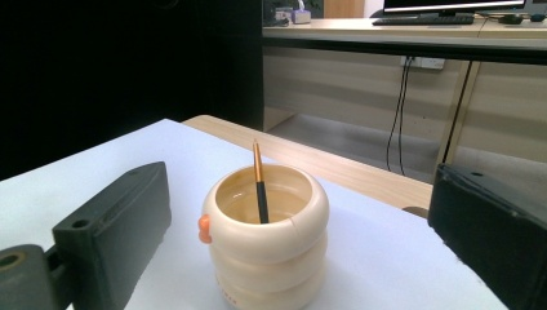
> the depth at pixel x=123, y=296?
6.6 cm
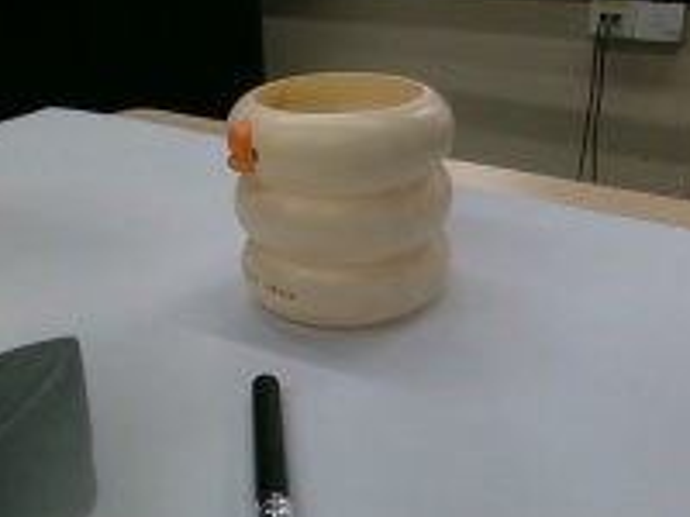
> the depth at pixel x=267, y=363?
32.3 cm
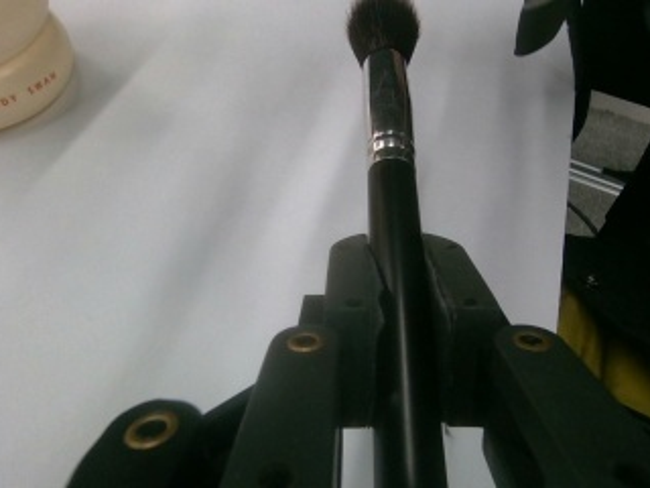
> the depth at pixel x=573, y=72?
33.3 cm
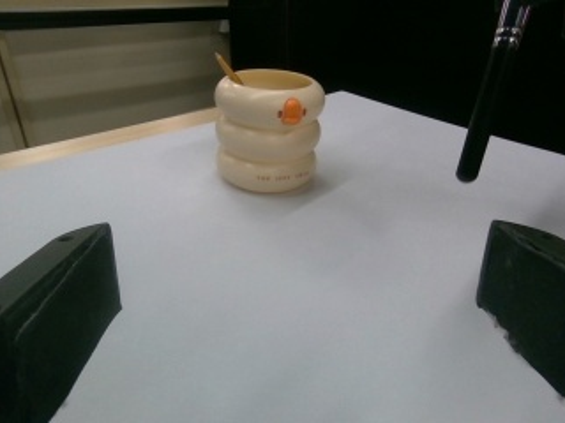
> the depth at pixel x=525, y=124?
90.1 cm
